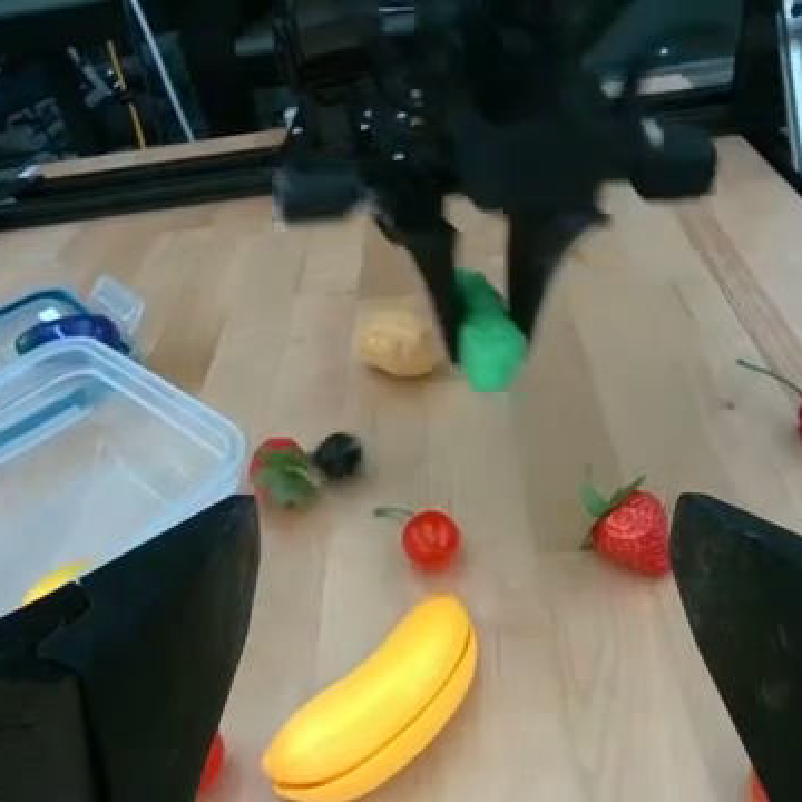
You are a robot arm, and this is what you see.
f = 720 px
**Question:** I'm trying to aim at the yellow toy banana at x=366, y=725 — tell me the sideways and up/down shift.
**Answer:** 17 millimetres left; 126 millimetres down

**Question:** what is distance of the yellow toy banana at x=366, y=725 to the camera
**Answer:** 240 millimetres

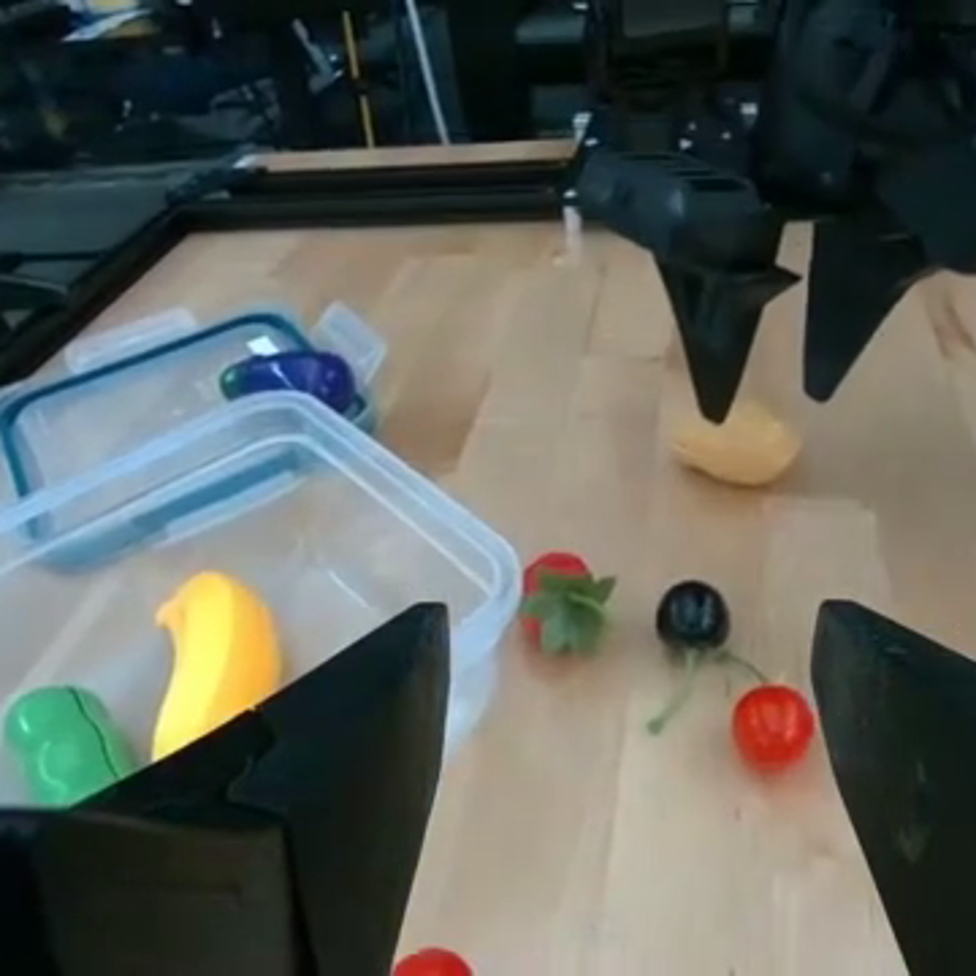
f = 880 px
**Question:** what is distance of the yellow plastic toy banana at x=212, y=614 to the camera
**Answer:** 299 millimetres

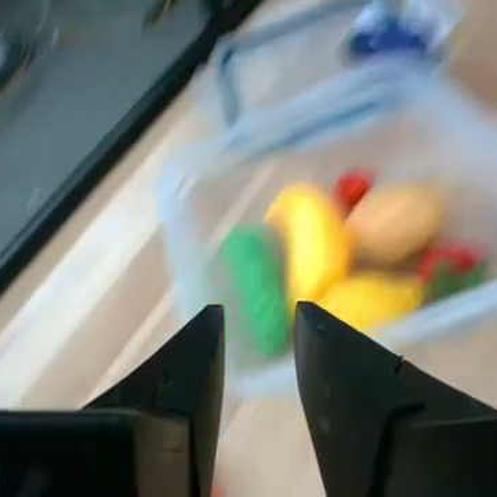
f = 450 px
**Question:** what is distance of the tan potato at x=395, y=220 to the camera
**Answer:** 238 millimetres

